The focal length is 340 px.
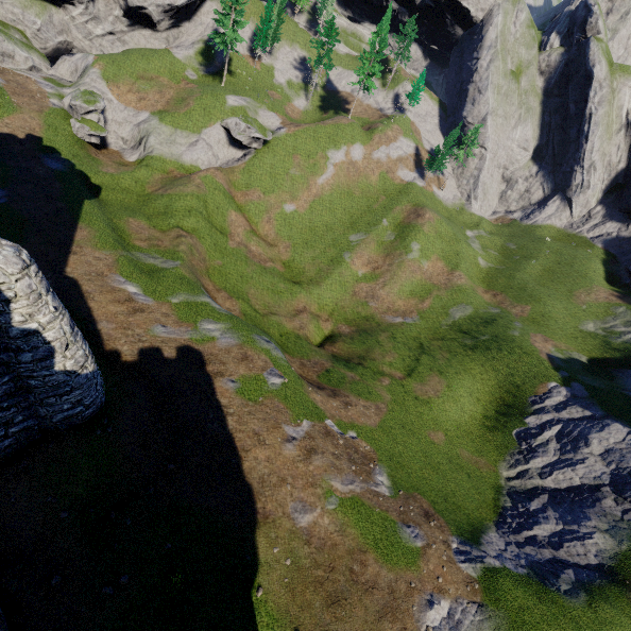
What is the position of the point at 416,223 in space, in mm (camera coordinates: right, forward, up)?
(16327, 55096, 14818)

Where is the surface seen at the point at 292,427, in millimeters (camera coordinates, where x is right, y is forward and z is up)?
(-1562, 22913, -7574)

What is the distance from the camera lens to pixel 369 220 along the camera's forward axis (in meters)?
55.9

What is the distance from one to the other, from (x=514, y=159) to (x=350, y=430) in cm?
6839

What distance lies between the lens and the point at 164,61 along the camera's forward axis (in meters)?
55.2

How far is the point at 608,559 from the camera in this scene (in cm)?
2272

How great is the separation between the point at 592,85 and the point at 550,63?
1132 cm

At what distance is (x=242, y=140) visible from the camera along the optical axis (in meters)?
51.2

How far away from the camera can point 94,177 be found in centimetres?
4007

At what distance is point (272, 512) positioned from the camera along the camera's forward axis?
58.6 ft

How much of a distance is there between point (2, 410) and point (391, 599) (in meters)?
19.0

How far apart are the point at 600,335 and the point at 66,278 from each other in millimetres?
60692

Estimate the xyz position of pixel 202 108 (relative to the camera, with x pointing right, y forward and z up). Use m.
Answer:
(-17.27, 51.68, 31.44)

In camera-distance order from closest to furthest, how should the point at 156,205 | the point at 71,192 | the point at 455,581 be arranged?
the point at 455,581
the point at 71,192
the point at 156,205

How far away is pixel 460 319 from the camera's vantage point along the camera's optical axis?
1826 inches

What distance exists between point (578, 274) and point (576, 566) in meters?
46.9

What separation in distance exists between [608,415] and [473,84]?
63855 mm

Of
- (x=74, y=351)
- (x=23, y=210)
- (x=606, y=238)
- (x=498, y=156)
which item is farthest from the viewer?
(x=498, y=156)

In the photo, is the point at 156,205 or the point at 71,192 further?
the point at 156,205

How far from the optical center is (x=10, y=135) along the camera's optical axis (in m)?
37.0

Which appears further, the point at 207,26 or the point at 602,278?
the point at 207,26

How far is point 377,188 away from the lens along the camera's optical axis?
198 ft

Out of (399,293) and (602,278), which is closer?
(399,293)
